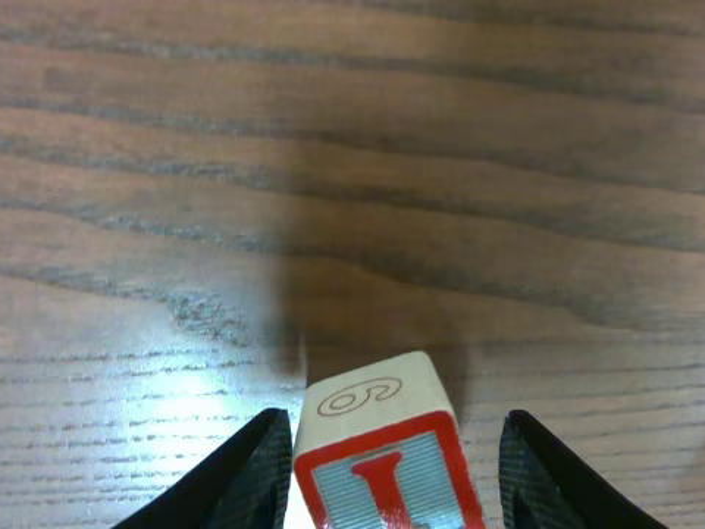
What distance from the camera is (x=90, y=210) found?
10.6cm

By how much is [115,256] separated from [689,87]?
134 mm

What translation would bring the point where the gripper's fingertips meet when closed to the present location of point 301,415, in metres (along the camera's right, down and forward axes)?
(-0.017, -0.003, 0.002)

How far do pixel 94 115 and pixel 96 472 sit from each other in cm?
8.1

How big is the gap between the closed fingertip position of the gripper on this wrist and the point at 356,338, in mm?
24

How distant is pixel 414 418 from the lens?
83 mm

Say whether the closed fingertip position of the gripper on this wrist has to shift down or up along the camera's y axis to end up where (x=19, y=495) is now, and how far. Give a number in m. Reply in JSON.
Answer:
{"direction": "down", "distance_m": 0.020}

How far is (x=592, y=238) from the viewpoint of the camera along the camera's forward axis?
10.8cm

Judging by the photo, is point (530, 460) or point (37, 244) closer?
point (530, 460)

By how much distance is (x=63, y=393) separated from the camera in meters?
0.113

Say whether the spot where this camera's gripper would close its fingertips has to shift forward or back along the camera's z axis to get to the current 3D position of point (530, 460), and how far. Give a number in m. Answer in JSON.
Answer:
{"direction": "back", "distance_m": 0.023}

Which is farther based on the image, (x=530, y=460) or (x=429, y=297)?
(x=429, y=297)

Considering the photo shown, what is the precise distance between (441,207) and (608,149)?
0.134ft

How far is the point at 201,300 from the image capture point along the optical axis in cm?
10.9

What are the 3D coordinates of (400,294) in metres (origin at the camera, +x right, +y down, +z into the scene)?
(0.011, 0.007, 0.110)

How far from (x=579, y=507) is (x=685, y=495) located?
0.092m

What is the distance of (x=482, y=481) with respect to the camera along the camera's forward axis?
11.8 cm

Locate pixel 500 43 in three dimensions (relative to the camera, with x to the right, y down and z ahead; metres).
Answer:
(0.032, -0.048, 0.101)

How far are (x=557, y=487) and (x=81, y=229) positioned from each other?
4.08 inches

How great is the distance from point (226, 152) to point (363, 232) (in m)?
0.034

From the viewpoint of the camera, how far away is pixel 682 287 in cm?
11.0

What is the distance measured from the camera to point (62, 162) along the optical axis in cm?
10.4

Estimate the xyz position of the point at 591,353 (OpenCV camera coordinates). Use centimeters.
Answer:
(5.9, 2.2, 11.2)

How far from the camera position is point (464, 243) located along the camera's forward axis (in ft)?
0.353

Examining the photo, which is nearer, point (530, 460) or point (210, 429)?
point (530, 460)
